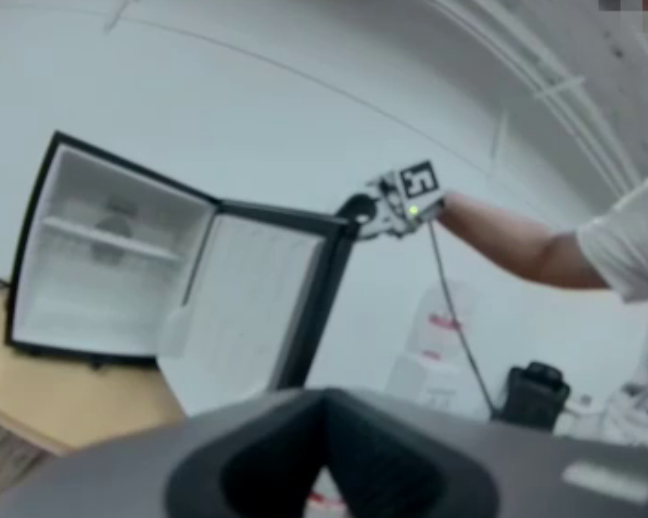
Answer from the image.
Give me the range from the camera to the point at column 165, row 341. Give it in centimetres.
59.9 centimetres
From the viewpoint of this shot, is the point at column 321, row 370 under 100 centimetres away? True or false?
false
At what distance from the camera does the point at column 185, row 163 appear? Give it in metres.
1.240 metres
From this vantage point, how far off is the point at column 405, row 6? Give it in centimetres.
153.1 centimetres
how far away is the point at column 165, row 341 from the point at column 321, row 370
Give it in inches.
40.6 inches
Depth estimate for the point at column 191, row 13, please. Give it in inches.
45.8 inches
